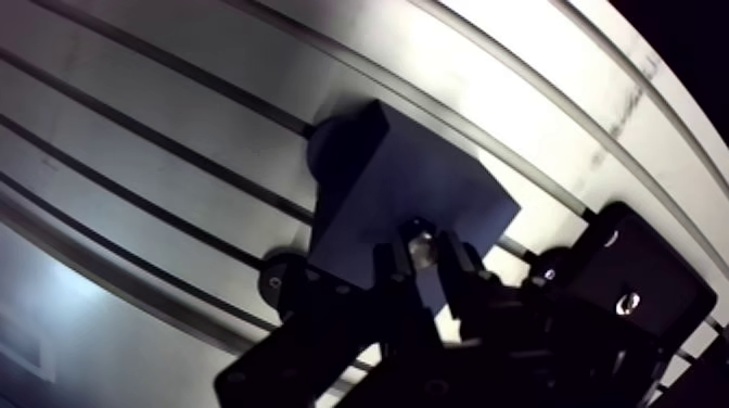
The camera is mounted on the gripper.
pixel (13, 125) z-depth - 24.0 centimeters
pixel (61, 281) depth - 28.0 centimeters
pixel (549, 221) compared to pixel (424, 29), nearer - pixel (424, 29)
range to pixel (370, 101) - 23.4 centimeters
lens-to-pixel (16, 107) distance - 23.2 centimeters
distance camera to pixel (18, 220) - 26.6 centimeters
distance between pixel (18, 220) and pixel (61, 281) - 6.4 centimeters
